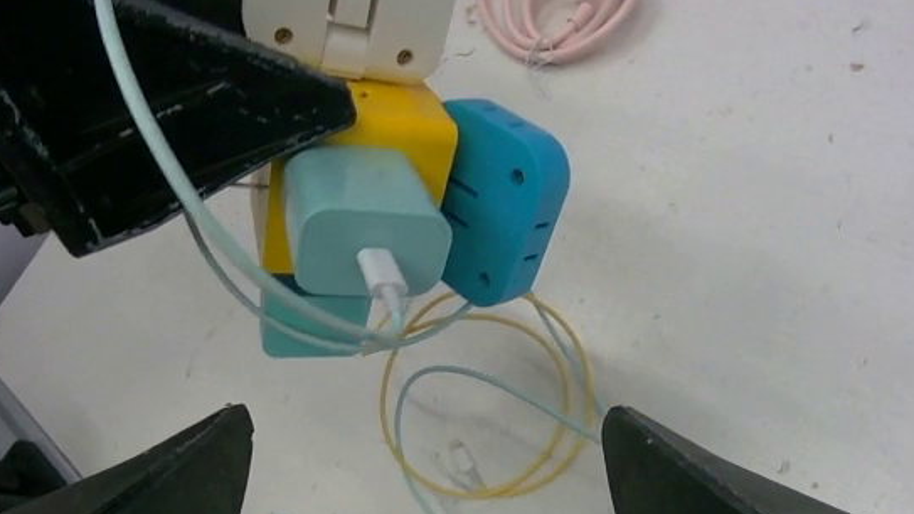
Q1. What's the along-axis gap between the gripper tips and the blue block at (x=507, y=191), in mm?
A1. 94 mm.

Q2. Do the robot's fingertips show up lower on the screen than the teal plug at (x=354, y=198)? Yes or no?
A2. Yes.

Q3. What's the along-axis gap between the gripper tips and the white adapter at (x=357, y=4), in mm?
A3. 128 mm.

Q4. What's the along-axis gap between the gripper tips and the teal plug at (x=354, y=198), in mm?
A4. 59 mm.

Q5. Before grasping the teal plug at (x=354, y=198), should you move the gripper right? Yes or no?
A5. No.

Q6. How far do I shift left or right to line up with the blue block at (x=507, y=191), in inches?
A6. 1 in right.

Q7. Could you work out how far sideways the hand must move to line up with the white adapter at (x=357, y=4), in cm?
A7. 2 cm left.

